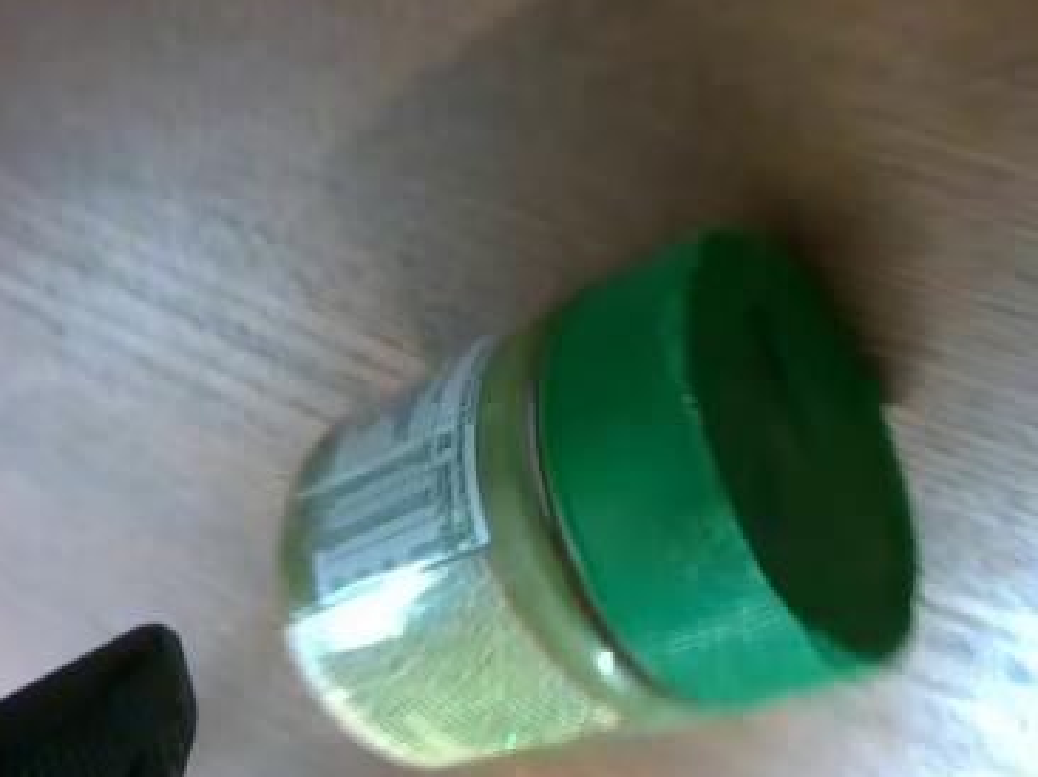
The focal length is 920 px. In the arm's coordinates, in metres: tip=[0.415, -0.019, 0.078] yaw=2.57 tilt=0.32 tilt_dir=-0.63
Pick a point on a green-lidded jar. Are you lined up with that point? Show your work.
Green-lidded jar: pixel (599, 545)
Where the gripper would land: (694, 569)
Error right in the picture: about -0.012 m
Error up in the picture: about 0.000 m
Picture right, in the arm's axes = (cos(yaw), sin(yaw)) = (cos(2.57), sin(2.57)) = (-0.841, 0.541)
Picture up, in the arm's axes = (-sin(yaw), cos(yaw)) = (-0.541, -0.841)
Move = error right * picture right + error up * picture up = -0.012 * (-0.841, 0.541) + 0.000 * (-0.541, -0.841) = (0.010, -0.006) m
Goal = tip + move = (0.415, -0.019) + (0.010, -0.006) = (0.425, -0.025) m
Length of the move = sqrt(0.010^2 + (-0.006)^2) = 0.012 m
Lined up (within 0.02 m)? 0.012 < 0.02, so yes
